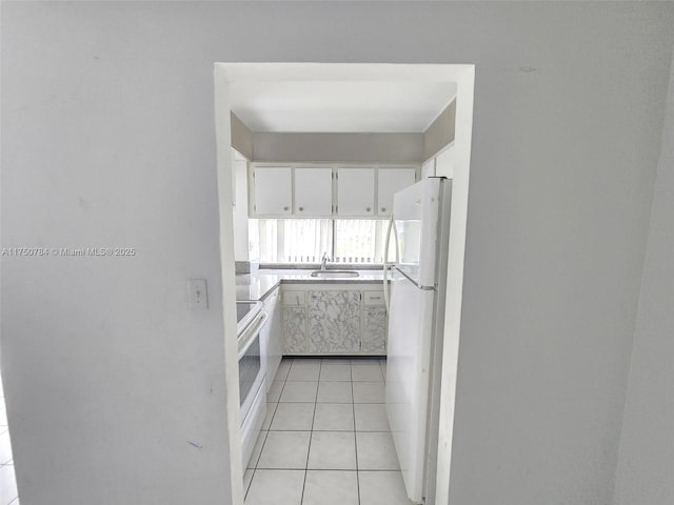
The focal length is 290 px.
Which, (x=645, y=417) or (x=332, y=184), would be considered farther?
(x=332, y=184)

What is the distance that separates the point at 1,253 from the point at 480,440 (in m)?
1.95

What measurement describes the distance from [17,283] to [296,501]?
161cm

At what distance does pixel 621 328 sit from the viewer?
1.08 meters

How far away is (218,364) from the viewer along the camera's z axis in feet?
3.70

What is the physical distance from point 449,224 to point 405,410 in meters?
0.99

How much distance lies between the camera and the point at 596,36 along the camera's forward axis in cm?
97

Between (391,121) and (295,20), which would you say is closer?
(295,20)

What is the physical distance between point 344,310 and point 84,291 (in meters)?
2.15

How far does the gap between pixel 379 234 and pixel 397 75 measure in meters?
2.48

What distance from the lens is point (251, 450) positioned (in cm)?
173

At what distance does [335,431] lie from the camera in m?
2.03

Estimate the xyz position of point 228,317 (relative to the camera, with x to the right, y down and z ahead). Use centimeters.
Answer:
(-42, 25, 114)

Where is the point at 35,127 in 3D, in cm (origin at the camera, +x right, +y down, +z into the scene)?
(-107, -44, 103)

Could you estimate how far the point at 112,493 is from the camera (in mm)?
1202

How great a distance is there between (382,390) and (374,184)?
2.05m

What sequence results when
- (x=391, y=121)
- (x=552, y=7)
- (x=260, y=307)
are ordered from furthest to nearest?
1. (x=391, y=121)
2. (x=260, y=307)
3. (x=552, y=7)

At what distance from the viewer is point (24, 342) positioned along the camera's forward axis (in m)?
1.12

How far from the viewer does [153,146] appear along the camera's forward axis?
103 cm

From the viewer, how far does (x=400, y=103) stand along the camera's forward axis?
2.38m

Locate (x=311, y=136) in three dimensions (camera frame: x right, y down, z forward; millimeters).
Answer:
(-282, -1274, 3199)

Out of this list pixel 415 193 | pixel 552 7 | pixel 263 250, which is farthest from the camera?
pixel 263 250

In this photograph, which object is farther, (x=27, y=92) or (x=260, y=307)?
(x=260, y=307)
